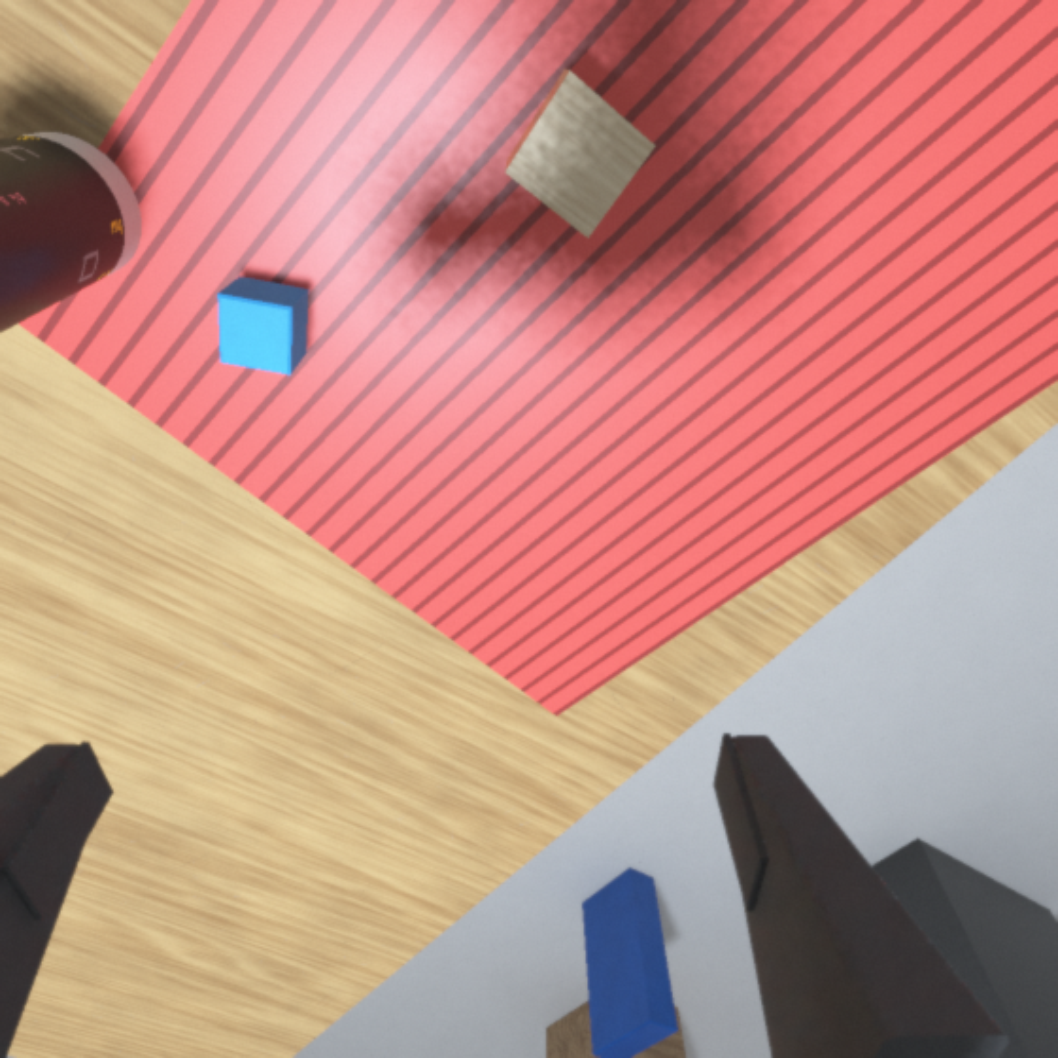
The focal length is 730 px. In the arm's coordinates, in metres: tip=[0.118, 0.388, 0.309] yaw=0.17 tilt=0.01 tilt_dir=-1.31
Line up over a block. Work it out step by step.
Block: pixel (263, 325)
Going straight down, the gripper lands at: (479, 327)
Error right in the picture ≈ -0.082 m
Error up in the picture ≈ 0.010 m
Picture right, in the arm's axes = (cos(yaw), sin(yaw)) = (cos(0.17), sin(0.17)) = (0.986, 0.169)
Picture up, in the arm's axes = (-sin(yaw), cos(yaw)) = (-0.169, 0.986)
Move = error right · picture right + error up · picture up = -0.082 · (0.986, 0.169) + 0.010 · (-0.169, 0.986) = (-0.083, -0.004) m
Target = tip + move = (0.118, 0.388) + (-0.083, -0.004) = (0.035, 0.384) m
Length of the move = √((-0.083)² + (-0.004)²) = 0.083 m
Lined up before moving (within 0.02 m)? 0.083 ≥ 0.02, so no
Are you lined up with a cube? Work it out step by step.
Cube: pixel (577, 153)
Going straight down, the gripper lands at: (479, 327)
Error right in the picture ≈ 0.037 m
Error up in the picture ≈ 0.070 m
Picture right, in the arm's axes = (cos(yaw), sin(yaw)) = (cos(0.17), sin(0.17)) = (0.986, 0.169)
Picture up, in the arm's axes = (-sin(yaw), cos(yaw)) = (-0.169, 0.986)
Move = error right · picture right + error up · picture up = 0.037 · (0.986, 0.169) + 0.070 · (-0.169, 0.986) = (0.025, 0.075) m
Target = tip + move = (0.118, 0.388) + (0.025, 0.075) = (0.143, 0.463) m
Length of the move = √(0.025² + 0.075²) = 0.079 m
Lined up (within 0.02 m)? 0.079 ≥ 0.02, so no
